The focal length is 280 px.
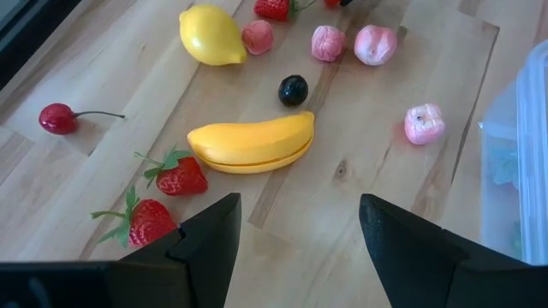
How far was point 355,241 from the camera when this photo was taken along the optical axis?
0.668ft

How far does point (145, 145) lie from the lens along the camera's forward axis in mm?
217

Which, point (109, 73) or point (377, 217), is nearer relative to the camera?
point (377, 217)

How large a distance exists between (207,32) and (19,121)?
0.167m

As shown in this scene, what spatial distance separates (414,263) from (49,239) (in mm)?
236

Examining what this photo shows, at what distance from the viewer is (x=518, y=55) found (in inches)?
10.00

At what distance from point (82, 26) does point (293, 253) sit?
265 mm

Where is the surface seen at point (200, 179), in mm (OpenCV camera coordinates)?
(-54, 16, 198)

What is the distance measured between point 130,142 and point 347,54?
19.8 centimetres

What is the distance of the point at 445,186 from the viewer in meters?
0.218

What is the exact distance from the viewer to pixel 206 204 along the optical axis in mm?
207

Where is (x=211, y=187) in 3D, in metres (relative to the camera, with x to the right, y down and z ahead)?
(-0.049, 0.024, 0.210)

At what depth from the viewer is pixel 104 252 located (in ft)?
0.639

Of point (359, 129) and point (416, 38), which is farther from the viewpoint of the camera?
point (416, 38)

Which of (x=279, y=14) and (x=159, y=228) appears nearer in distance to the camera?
(x=159, y=228)

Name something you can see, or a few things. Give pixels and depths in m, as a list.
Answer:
- banana [253, 143]: 0.189 m
- dark berry [292, 90]: 0.215 m
- lemon [211, 34]: 0.207 m

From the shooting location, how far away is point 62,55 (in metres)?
0.235

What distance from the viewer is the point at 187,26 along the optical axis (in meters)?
0.209
